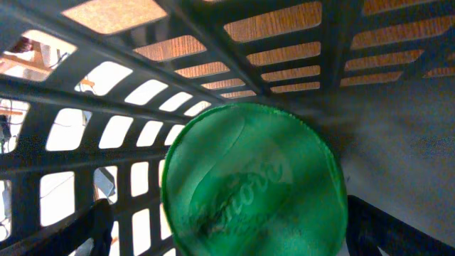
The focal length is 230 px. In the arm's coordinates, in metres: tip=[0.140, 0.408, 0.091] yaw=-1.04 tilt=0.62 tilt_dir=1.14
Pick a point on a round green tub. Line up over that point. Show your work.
Round green tub: pixel (252, 178)
Going straight down, the gripper lands at: (226, 209)
Offset right in the picture ~ 0.015 m
Offset up in the picture ~ 0.016 m
Picture right, in the arm's axes = (cos(yaw), sin(yaw)) = (cos(-1.04), sin(-1.04)) = (0.506, -0.862)
Picture up, in the arm's axes = (-sin(yaw), cos(yaw)) = (0.862, 0.506)
Move = offset right * picture right + offset up * picture up = 0.015 * (0.506, -0.862) + 0.016 * (0.862, 0.506) = (0.021, -0.005) m
New position = tip + move = (0.140, 0.408) + (0.021, -0.005) = (0.161, 0.403) m
Length of the move = sqrt(0.021**2 + (-0.005)**2) = 0.022 m
Lined up before the move (within 0.02 m)? 0.022 >= 0.02, so no
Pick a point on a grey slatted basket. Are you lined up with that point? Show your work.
Grey slatted basket: pixel (398, 142)
Going straight down, the gripper lands at: (226, 209)
Offset right in the picture ~ 0.078 m
Offset up in the picture ~ 0.028 m
Picture right, in the arm's axes = (cos(yaw), sin(yaw)) = (cos(-1.04), sin(-1.04)) = (0.506, -0.862)
Picture up, in the arm's axes = (-sin(yaw), cos(yaw)) = (0.862, 0.506)
Move = offset right * picture right + offset up * picture up = 0.078 * (0.506, -0.862) + 0.028 * (0.862, 0.506) = (0.064, -0.053) m
New position = tip + move = (0.140, 0.408) + (0.064, -0.053) = (0.204, 0.355) m
Length of the move = sqrt(0.064**2 + (-0.053)**2) = 0.083 m
Lined up (within 0.02 m)? 0.083 >= 0.02, so no
